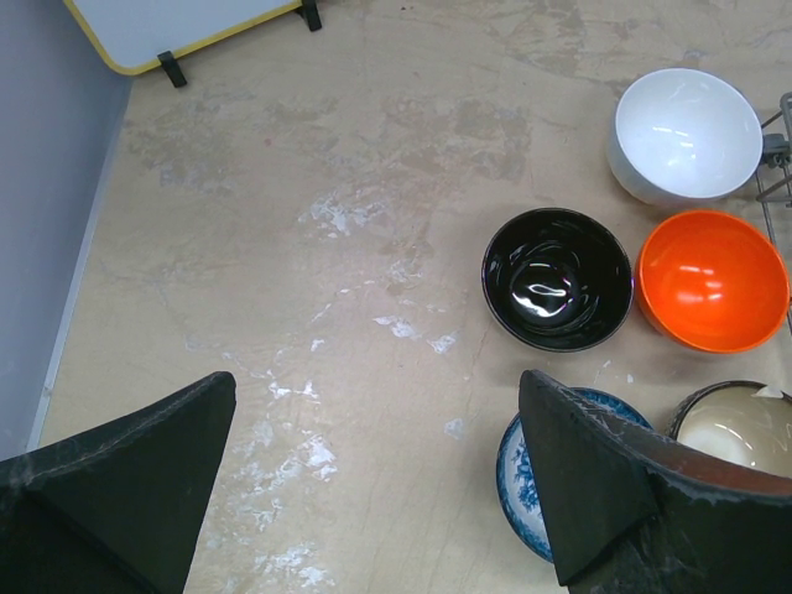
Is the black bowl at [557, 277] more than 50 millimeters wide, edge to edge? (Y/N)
Y.
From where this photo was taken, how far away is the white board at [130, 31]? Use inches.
16.8 inches.
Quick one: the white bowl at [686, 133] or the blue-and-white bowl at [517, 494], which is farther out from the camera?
The white bowl.
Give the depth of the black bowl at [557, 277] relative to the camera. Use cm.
39.4 centimeters.
